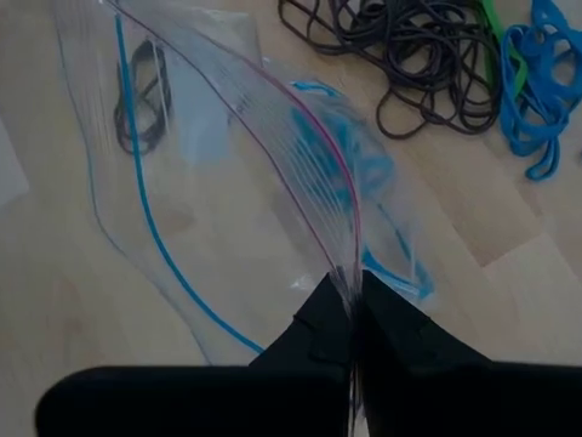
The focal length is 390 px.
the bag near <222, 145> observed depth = 24.8cm
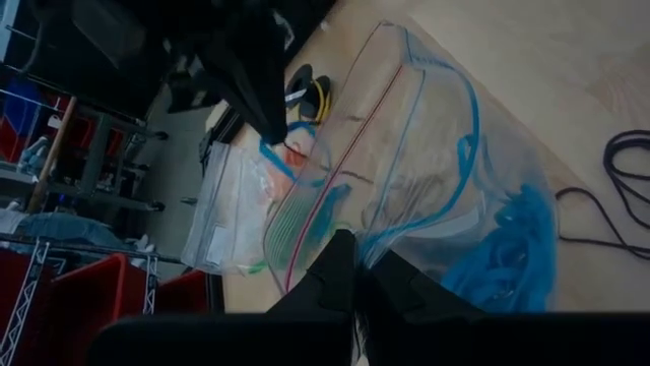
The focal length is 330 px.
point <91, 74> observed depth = 369.3cm
